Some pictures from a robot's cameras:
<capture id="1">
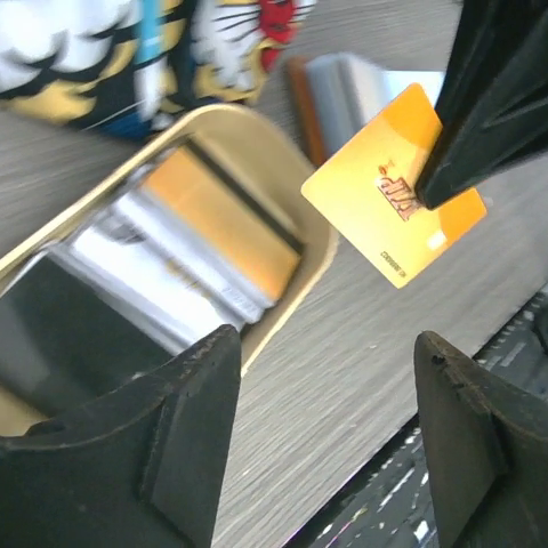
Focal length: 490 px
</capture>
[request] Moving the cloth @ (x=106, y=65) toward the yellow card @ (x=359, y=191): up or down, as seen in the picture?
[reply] down
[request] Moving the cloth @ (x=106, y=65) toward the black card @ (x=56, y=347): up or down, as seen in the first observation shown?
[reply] down
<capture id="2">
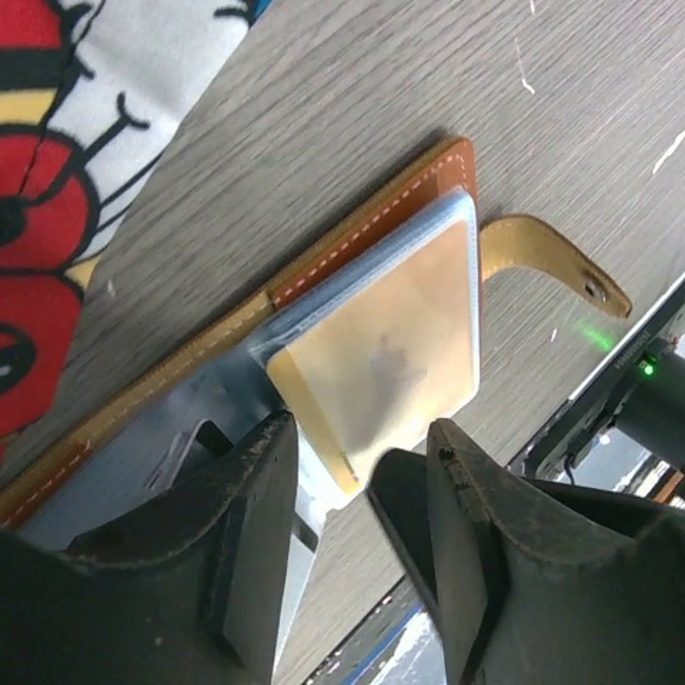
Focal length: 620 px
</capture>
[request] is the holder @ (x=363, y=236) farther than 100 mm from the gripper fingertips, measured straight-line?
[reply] no
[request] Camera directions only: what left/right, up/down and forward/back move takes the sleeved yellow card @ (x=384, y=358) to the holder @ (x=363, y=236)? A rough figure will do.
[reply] 5 mm to the left / 26 mm up / 21 mm back
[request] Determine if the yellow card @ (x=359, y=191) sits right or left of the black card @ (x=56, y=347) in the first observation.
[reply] right
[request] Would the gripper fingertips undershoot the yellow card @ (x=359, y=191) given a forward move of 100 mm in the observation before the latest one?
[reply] no
